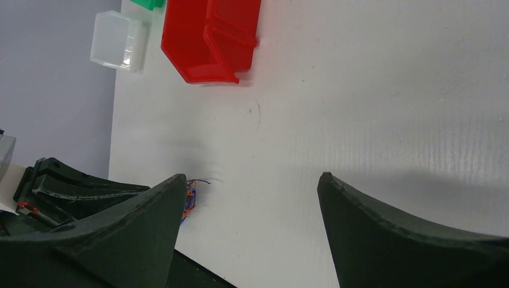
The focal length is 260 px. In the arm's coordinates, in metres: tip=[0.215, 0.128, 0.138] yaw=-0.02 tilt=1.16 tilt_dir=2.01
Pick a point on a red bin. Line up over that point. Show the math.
Red bin: at (209, 42)
Going straight down, the gripper lands at: (350, 169)
Error right in the image: about -0.122 m
Error up in the image: about 0.140 m
Image right, in the arm's axes = (cos(yaw), sin(yaw)) = (cos(-0.02), sin(-0.02)) = (1.000, -0.020)
Image up, in the arm's axes = (-sin(yaw), cos(yaw)) = (0.020, 1.000)
Move = error right * image right + error up * image up = -0.122 * (1.000, -0.020) + 0.140 * (0.020, 1.000) = (-0.119, 0.142) m
Target = tip + move = (0.215, 0.128) + (-0.119, 0.142) = (0.096, 0.270) m
Distance to move = sqrt((-0.119)^2 + 0.142^2) = 0.185 m
Already lined up (within 0.02 m)? 0.185 >= 0.02, so no
